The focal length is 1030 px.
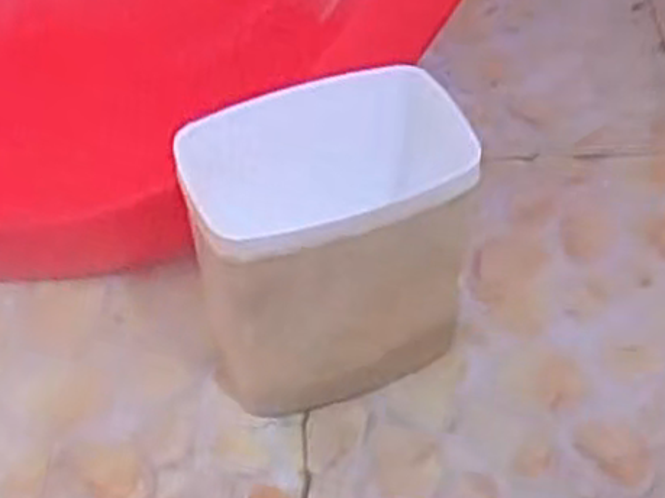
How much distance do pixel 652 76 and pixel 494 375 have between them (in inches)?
12.37

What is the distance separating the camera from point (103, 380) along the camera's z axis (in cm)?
63.4

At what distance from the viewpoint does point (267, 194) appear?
515 mm

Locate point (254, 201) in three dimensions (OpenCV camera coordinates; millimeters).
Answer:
(-38, -23, 511)

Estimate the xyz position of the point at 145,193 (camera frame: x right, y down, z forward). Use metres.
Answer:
(-0.119, -0.035, 0.666)

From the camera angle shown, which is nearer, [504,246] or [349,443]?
[349,443]

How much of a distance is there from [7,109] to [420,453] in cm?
39.4

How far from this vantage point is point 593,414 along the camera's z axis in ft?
2.018

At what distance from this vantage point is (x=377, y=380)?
0.620 m

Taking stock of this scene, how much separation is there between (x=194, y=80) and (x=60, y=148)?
118 mm

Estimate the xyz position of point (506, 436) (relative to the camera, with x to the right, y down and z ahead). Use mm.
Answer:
(104, 112, 608)

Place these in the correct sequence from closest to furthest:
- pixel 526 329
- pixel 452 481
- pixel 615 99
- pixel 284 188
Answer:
1. pixel 284 188
2. pixel 452 481
3. pixel 526 329
4. pixel 615 99

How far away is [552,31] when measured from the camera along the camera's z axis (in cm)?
83.8

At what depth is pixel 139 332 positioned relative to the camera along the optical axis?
657mm

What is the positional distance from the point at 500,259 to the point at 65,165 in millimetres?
306

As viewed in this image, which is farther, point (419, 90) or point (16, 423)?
point (16, 423)

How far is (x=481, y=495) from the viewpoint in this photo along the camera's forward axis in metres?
0.583

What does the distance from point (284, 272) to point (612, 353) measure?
0.236 m

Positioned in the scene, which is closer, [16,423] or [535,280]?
[16,423]

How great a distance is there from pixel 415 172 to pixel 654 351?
0.226 metres

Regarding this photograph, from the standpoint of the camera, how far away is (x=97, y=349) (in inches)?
25.52

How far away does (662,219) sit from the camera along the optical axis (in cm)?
70.9

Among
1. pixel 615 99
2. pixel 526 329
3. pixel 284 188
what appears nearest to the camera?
pixel 284 188
